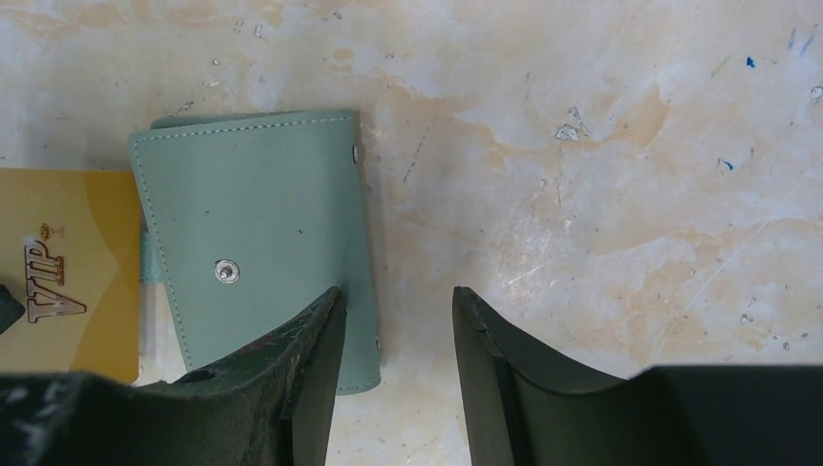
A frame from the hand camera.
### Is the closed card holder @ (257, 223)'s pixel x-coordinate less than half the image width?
yes

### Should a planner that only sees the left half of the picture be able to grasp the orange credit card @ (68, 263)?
yes

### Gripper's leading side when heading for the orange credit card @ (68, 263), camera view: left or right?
left

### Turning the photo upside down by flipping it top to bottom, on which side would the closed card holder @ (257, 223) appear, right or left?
left

